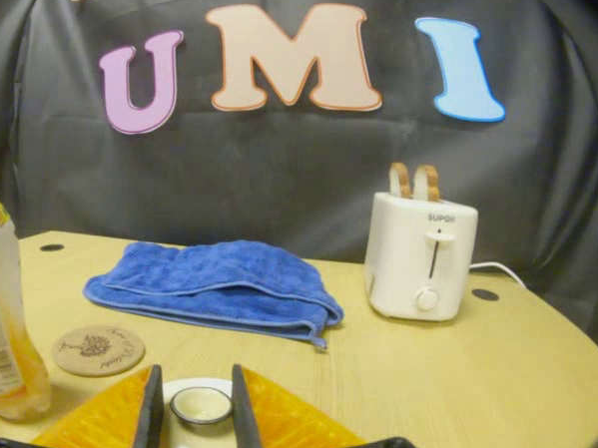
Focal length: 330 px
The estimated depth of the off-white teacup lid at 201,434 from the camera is 9.8 cm.
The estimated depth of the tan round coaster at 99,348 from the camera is 23.6 cm.
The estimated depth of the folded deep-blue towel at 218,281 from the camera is 38.3 cm.
